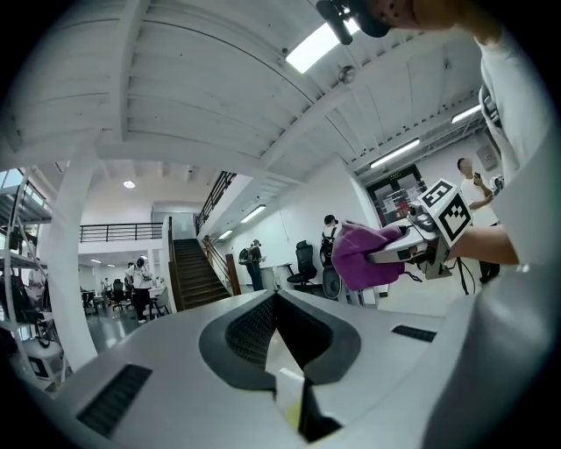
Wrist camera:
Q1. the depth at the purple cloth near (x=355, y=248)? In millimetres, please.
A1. approximately 205 millimetres

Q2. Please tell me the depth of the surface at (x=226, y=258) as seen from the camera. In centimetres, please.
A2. approximately 327.6 centimetres

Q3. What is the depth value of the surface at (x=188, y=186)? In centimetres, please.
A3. approximately 647.6 centimetres

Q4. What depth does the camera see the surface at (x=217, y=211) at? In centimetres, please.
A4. approximately 362.8 centimetres

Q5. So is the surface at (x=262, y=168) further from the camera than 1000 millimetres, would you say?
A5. yes

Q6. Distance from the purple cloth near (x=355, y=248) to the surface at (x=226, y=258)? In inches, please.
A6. approximately 138.2 inches

